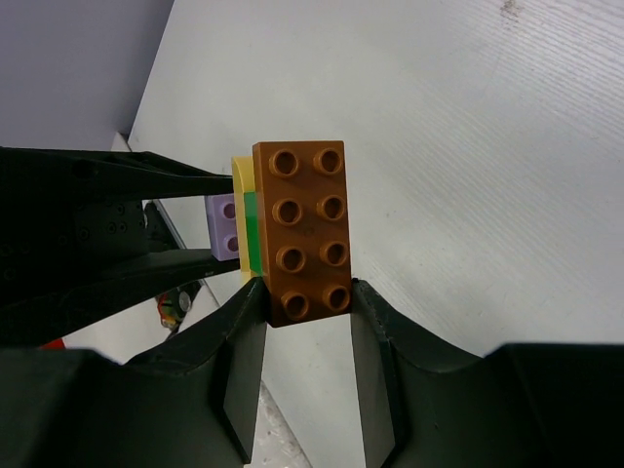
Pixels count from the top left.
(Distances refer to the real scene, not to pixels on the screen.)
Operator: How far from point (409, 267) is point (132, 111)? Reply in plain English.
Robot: From point (132, 111) to point (409, 267) it is 611 millimetres.
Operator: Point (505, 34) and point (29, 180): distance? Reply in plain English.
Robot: Point (29, 180) lies at a distance from point (505, 34) of about 307 millimetres.
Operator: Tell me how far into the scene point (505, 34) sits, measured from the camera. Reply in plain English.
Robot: The distance between the camera and point (505, 34) comes out to 275 millimetres.
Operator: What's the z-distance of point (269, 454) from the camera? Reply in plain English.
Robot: The distance from the camera to point (269, 454) is 450 millimetres.
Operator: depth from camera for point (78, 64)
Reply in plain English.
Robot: Point (78, 64) appears at a camera distance of 600 millimetres.
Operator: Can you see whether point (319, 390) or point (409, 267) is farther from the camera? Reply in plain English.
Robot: Checking point (319, 390) against point (409, 267), the farther from the camera turns out to be point (319, 390).
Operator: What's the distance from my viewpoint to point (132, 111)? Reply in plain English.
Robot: Point (132, 111) has a depth from the camera of 703 millimetres.
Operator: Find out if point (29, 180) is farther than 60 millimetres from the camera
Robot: yes
